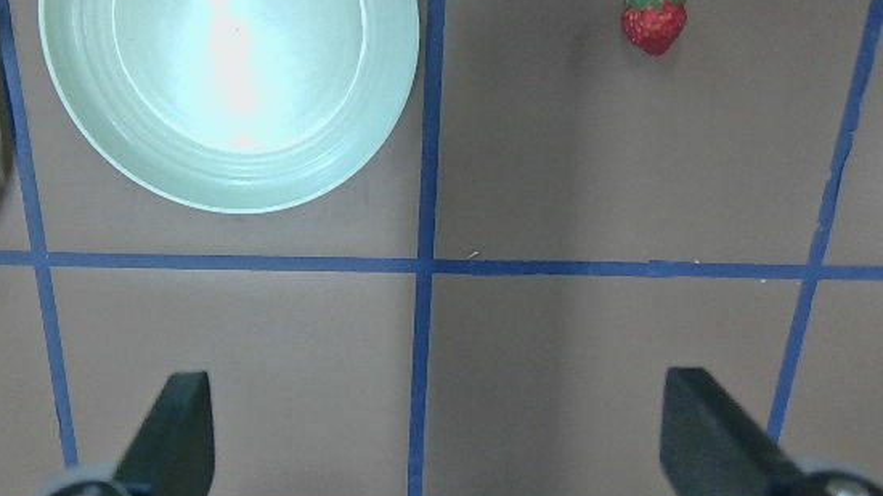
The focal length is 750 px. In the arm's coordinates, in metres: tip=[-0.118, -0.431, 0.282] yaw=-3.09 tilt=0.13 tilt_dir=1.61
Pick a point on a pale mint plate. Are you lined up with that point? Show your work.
Pale mint plate: at (228, 12)
Where the gripper would land: (412, 104)
Offset right in the image ≈ -0.098 m
Offset up in the image ≈ 0.054 m
Image right, in the arm's axes = (cos(yaw), sin(yaw)) = (cos(-3.09), sin(-3.09)) = (-0.999, -0.052)
Image up, in the arm's axes = (-sin(yaw), cos(yaw)) = (0.052, -0.999)
Move = offset right * image right + offset up * image up = -0.098 * (-0.999, -0.052) + 0.054 * (0.052, -0.999) = (0.101, -0.049) m
Goal = tip + move = (-0.118, -0.431) + (0.101, -0.049) = (-0.017, -0.480) m
Length of the move = sqrt(0.101^2 + (-0.049)^2) = 0.112 m
Lined up (within 0.02 m)? 0.112 >= 0.02, so no
